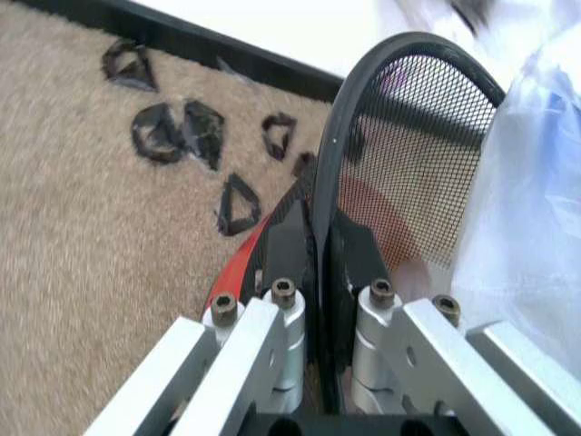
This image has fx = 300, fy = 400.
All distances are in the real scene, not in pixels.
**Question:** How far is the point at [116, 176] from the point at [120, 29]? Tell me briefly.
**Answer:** They're about 5.6 in apart.

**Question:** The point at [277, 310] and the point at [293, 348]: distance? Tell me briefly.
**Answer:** Around 0.6 in, point to point.

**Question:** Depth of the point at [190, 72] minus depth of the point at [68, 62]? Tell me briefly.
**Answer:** The point at [190, 72] is farther by 2.5 in.

